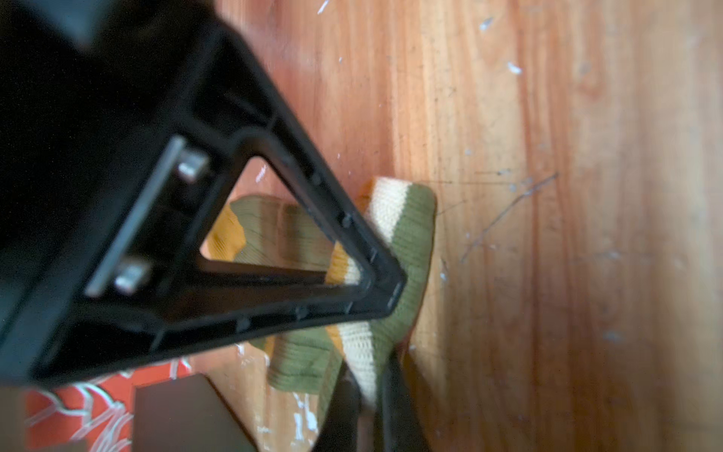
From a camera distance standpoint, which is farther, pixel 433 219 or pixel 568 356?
pixel 433 219

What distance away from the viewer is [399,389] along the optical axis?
0.238 ft

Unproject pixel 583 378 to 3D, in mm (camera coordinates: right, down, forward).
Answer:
(52, 37, 61)

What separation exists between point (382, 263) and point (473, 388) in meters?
0.048

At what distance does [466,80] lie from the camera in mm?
87

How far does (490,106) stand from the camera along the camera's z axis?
0.265 ft

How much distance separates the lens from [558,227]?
2.61 inches

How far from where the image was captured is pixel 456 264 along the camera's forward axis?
8.7cm

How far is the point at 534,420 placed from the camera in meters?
0.069

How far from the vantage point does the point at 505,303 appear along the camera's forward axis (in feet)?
0.246

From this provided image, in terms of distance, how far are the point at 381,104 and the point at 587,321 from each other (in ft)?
0.343

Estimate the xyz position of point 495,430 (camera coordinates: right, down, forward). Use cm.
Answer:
(3.8, 6.0, 7.6)

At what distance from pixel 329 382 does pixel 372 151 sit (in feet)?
0.340

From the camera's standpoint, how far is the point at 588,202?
6.2 centimetres

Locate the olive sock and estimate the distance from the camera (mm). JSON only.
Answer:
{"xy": [415, 234], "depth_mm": 91}

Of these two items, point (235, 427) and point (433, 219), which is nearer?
point (433, 219)

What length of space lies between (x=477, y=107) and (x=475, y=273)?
51 mm

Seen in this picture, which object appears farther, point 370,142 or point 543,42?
point 370,142
